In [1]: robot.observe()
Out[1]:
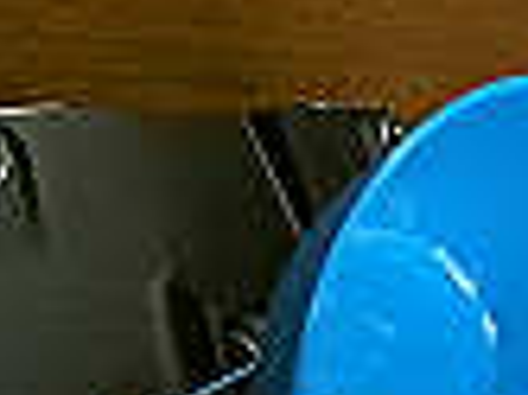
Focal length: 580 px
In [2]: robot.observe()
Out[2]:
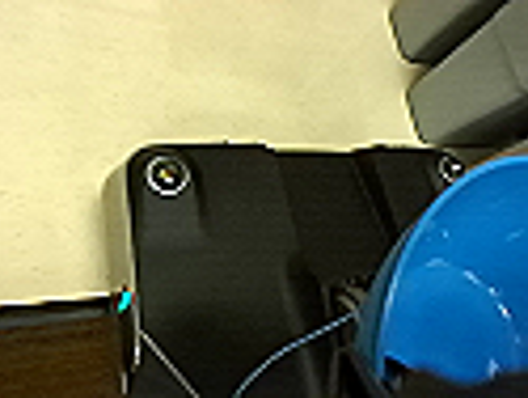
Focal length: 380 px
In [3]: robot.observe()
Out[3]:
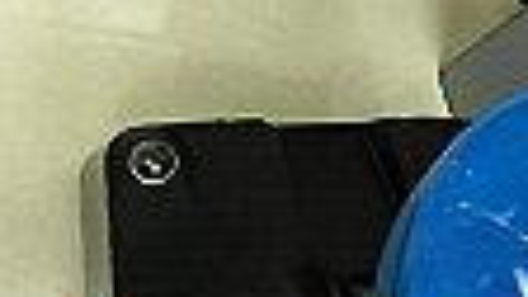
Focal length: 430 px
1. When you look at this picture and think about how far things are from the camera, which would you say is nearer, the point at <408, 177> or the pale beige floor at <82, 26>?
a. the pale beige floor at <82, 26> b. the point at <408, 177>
b.
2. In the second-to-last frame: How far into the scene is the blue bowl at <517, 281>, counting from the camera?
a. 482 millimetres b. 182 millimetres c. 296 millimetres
b.
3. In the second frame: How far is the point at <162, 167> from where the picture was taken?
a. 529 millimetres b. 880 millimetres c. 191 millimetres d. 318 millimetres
a.
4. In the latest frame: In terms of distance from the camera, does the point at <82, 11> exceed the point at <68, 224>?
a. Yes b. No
a.
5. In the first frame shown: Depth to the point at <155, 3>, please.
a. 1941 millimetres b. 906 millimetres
b.
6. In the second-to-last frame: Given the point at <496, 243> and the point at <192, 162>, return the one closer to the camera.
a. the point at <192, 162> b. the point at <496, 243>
b.
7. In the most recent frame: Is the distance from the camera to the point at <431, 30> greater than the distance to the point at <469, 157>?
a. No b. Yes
b.
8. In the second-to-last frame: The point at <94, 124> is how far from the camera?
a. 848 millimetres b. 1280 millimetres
a.
